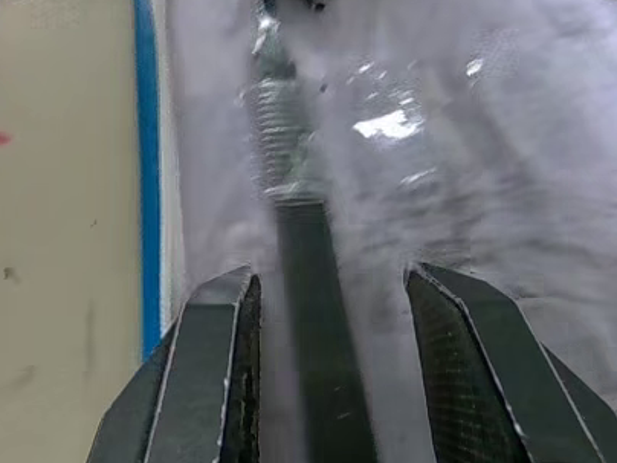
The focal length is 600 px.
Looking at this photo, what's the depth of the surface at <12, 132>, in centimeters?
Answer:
13
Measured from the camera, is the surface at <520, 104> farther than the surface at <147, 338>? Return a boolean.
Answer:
True
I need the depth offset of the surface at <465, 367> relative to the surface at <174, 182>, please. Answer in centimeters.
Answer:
-5
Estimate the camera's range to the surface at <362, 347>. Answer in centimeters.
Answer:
10
